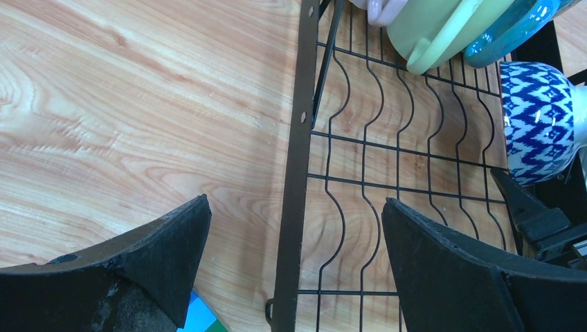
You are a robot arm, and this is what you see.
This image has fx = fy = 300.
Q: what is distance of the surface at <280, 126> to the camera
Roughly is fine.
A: I'd say 11 in.
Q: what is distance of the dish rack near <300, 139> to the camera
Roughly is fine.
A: I'd say 9 in.
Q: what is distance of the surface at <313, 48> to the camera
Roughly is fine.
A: I'd say 9 in.
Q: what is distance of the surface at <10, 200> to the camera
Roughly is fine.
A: I'd say 8 in.
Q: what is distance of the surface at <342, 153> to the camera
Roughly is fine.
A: I'd say 11 in.
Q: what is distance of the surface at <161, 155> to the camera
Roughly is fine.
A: I'd say 9 in.
